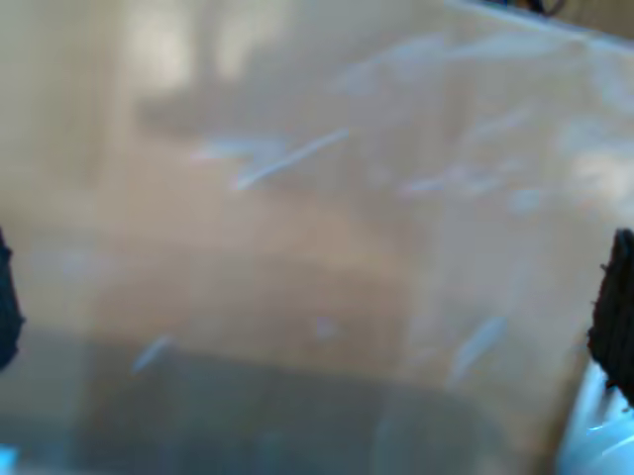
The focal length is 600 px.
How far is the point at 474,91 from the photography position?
0.265 m

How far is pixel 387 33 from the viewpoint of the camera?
0.256 metres

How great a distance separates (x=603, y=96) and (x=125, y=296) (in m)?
0.234

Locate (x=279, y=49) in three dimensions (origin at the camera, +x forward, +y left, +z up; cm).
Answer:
(25.5, 1.9, 7.8)

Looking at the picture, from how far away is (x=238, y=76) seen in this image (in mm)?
257

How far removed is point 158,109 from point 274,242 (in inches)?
3.04

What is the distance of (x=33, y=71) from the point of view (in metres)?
0.251

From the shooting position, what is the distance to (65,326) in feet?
0.925

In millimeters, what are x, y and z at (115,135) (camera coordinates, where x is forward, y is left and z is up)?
(260, 89, 43)

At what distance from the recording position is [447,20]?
0.256 metres

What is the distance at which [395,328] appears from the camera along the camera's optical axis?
29.2 centimetres

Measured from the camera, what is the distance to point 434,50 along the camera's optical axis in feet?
0.850

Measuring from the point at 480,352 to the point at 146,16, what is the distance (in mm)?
216

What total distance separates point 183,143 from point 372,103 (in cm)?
8.4

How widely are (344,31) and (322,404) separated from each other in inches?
6.95

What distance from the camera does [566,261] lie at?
28.8 cm

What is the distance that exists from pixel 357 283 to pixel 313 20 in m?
0.119

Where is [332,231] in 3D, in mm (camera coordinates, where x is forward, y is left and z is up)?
(277, -4, 2)
